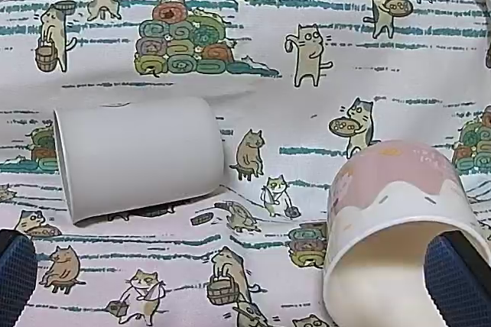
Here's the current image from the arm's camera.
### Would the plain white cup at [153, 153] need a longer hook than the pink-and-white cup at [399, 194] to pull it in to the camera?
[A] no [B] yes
B

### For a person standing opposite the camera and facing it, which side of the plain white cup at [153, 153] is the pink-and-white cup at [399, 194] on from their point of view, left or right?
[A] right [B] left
B

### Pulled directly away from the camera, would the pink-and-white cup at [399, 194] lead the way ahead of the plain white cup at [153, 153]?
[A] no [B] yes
A

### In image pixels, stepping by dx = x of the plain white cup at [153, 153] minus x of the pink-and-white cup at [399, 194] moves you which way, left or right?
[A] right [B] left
B

